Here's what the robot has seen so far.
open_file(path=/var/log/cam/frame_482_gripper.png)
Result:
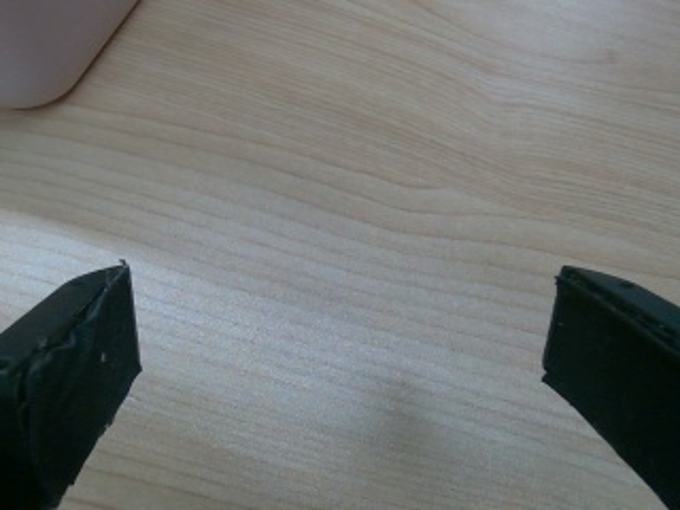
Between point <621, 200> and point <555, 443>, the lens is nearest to point <555, 443>.
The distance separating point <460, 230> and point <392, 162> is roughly 3.4 cm.
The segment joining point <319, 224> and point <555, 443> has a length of 9.6 cm.
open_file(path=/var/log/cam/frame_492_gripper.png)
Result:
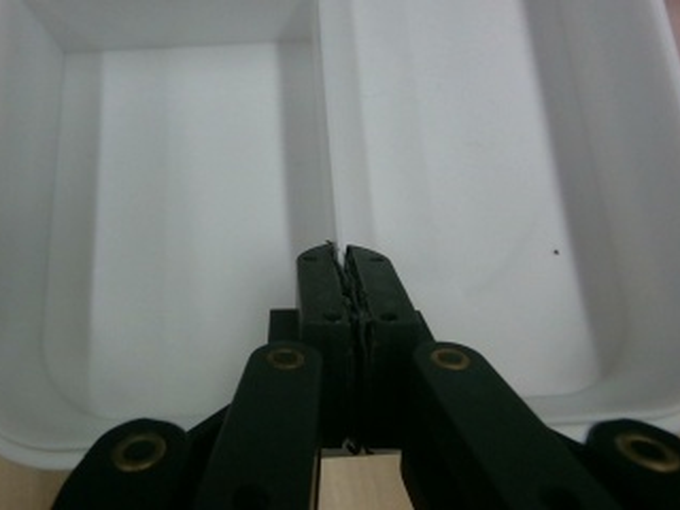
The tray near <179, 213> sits 21.6 cm from the camera.
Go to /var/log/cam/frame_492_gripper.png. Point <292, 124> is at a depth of 23.1 cm.
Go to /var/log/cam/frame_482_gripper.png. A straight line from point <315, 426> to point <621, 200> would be 13.9 cm long.
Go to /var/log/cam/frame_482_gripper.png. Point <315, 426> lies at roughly 12.9 cm from the camera.
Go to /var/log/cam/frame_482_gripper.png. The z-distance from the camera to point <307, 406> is 13.1 cm.
